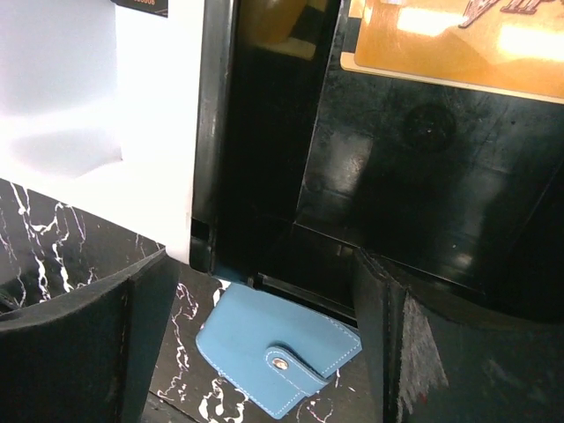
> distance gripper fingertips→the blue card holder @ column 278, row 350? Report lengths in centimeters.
7.9cm
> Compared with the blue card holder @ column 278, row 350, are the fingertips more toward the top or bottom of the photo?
top
